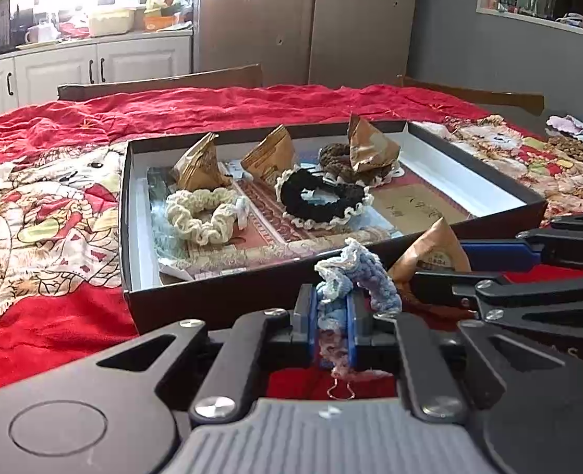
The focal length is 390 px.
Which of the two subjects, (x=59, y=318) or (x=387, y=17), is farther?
(x=387, y=17)

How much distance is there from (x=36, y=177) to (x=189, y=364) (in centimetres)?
38.3

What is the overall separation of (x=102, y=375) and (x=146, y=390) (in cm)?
1.2

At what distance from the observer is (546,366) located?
0.225 feet

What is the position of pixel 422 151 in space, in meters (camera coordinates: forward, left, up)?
(0.418, -0.149, 0.097)

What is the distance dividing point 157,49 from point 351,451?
1.854 metres

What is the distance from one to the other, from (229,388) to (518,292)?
12.7 centimetres

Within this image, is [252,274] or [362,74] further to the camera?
[362,74]

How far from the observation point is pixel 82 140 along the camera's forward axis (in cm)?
43.8

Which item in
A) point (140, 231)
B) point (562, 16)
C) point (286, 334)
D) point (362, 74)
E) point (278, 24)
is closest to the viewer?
point (286, 334)

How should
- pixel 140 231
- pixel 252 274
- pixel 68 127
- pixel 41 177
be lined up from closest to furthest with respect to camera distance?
pixel 252 274
pixel 140 231
pixel 41 177
pixel 68 127

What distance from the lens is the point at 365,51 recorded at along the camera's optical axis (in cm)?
147.3

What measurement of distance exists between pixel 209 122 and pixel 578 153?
62.2 cm

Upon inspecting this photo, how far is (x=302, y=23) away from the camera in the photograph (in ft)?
4.419

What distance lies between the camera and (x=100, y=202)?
31.9 centimetres

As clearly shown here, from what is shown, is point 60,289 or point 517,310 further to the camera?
point 60,289

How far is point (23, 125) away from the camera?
0.469 meters

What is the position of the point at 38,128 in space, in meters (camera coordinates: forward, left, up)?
(0.450, 0.364, 0.142)

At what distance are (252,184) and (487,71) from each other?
1.264 metres

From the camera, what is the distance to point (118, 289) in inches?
9.12

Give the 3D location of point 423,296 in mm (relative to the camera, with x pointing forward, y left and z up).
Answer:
(191, -67, -32)

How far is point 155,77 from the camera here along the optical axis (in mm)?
1618

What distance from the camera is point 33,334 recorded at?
0.623 feet
